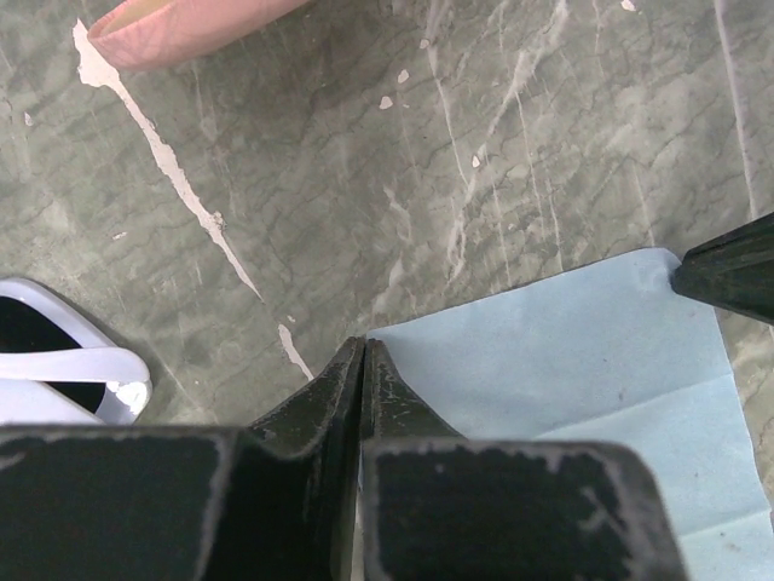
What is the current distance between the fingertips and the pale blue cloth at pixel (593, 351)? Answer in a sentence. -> Measured at the fingertips, my distance to the pale blue cloth at pixel (593, 351) is 7.1 cm.
